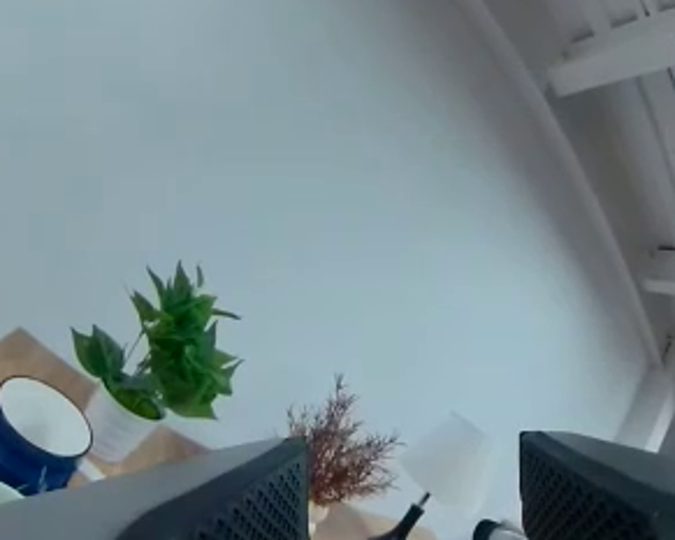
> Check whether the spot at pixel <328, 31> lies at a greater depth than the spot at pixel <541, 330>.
No
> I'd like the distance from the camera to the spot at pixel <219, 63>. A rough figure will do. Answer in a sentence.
It's roughly 100 cm from the lens.
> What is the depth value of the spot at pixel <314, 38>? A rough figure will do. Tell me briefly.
About 108 cm.
